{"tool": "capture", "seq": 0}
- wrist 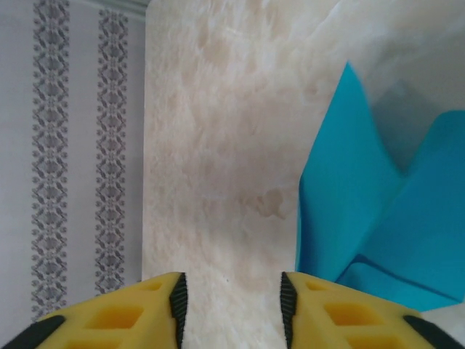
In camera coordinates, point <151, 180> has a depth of 649 mm.
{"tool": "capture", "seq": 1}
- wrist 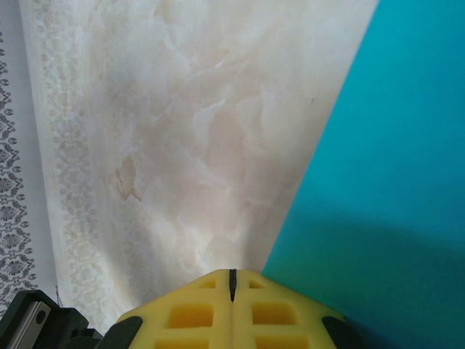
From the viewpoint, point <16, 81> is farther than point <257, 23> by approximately 506 mm.
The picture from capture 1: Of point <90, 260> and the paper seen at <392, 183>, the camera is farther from point <90, 260>.
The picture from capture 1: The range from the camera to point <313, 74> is 68 mm.
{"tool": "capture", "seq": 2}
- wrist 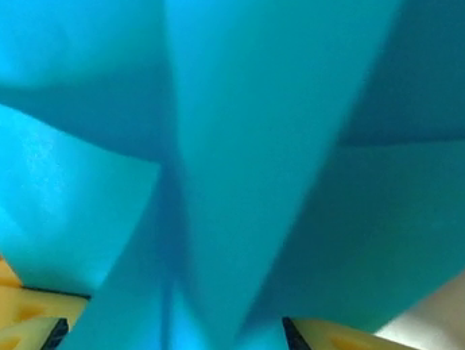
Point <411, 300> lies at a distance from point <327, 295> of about 15 mm.
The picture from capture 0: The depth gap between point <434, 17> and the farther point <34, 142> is 490 mm.
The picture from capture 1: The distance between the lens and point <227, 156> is 98 mm.
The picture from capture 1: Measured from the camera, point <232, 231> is 101 mm away.
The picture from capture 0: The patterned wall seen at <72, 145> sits 682 mm from the camera.
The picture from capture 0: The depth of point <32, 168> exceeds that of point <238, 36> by 315 mm.
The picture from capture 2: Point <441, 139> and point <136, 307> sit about 58 mm from each other.
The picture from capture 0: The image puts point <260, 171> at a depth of 289 mm.
